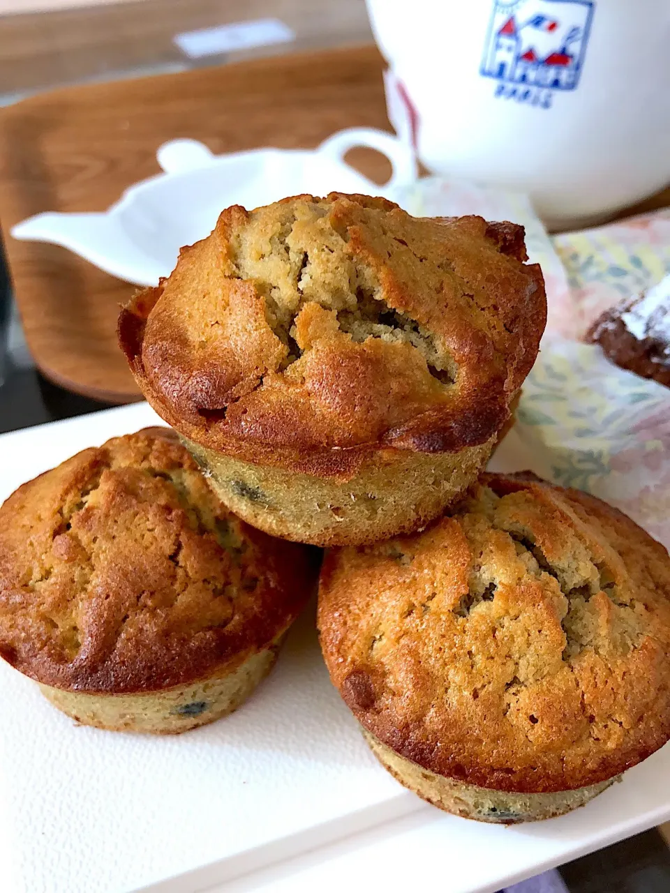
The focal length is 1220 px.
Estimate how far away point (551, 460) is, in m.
0.293
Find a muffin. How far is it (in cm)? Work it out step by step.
Pixel: (340, 361)
Edge pixels: (140, 386), (541, 332)
Size in pixels = √((541 - 140)² + (386 - 332)²) = 405 px
Physical size ≈ 7.8 cm
Depth = focal length × physical size / size in pixels = 1220 × 7.8 / 405 = 23.5 cm
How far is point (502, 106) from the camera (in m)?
0.335
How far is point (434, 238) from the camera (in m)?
0.246
